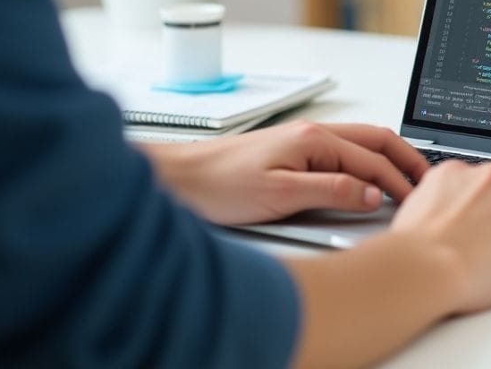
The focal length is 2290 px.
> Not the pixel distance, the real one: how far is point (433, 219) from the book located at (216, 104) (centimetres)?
50.6
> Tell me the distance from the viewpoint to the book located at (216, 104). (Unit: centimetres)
172.7
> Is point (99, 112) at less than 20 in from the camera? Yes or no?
No.
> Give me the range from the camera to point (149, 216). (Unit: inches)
41.8
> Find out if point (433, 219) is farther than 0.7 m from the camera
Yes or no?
Yes.
